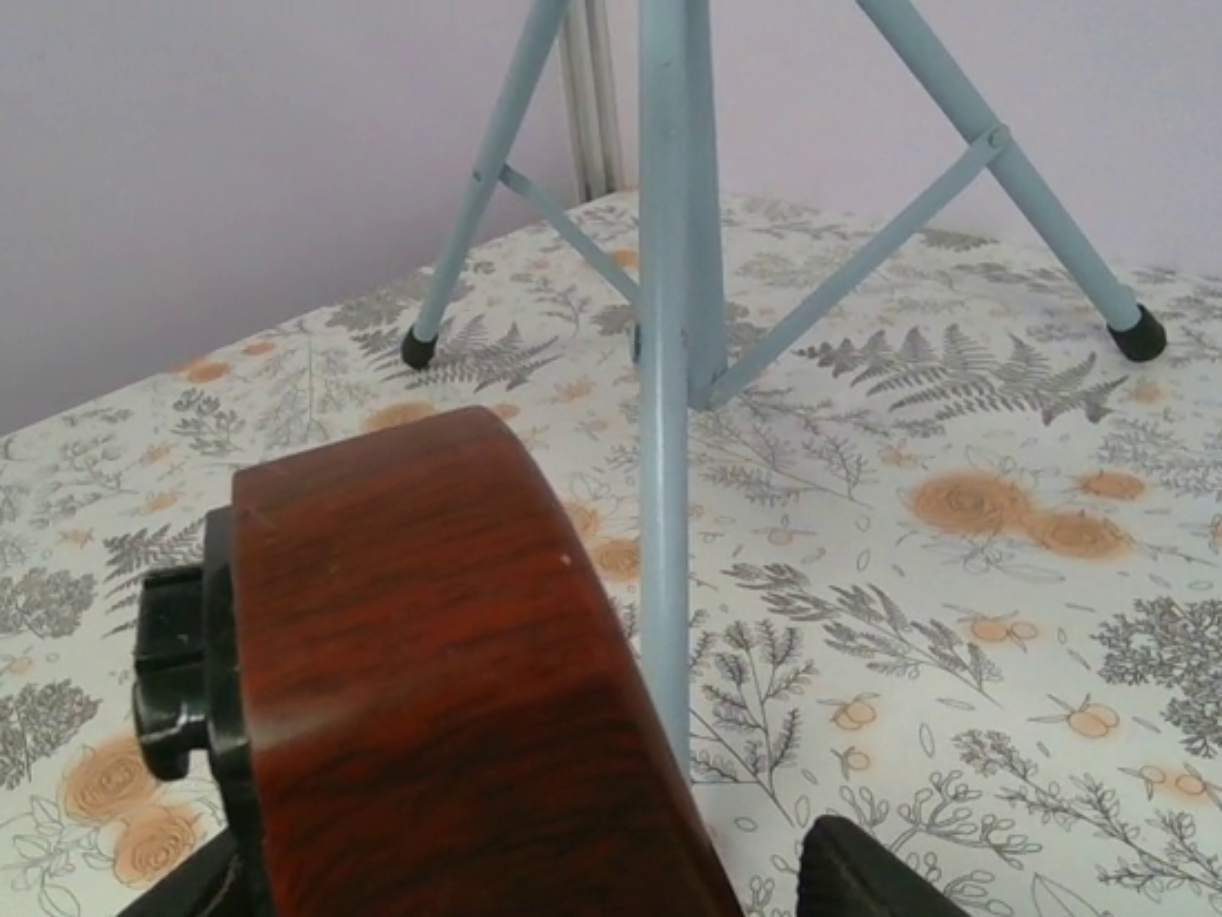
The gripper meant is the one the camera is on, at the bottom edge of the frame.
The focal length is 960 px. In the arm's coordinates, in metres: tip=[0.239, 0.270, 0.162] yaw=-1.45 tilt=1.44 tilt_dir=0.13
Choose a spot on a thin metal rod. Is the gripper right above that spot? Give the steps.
Thin metal rod: pixel (987, 150)
Where the gripper would land: (548, 882)
Offset right in the image ≈ 0.170 m
Offset up in the image ≈ 0.337 m
Image right, in the arm's axes = (cos(yaw), sin(yaw)) = (cos(-1.45), sin(-1.45)) = (0.121, -0.993)
Image up, in the arm's axes = (-sin(yaw), cos(yaw)) = (0.993, 0.121)
Move = offset right × image right + offset up × image up = 0.170 × (0.121, -0.993) + 0.337 × (0.993, 0.121) = (0.355, -0.128) m
New position = tip + move = (0.239, 0.270) + (0.355, -0.128) = (0.594, 0.142) m
Distance to move = √(0.355² + (-0.128)²) = 0.377 m
Lined up (within 0.02 m)? 0.377 ≥ 0.02, so no
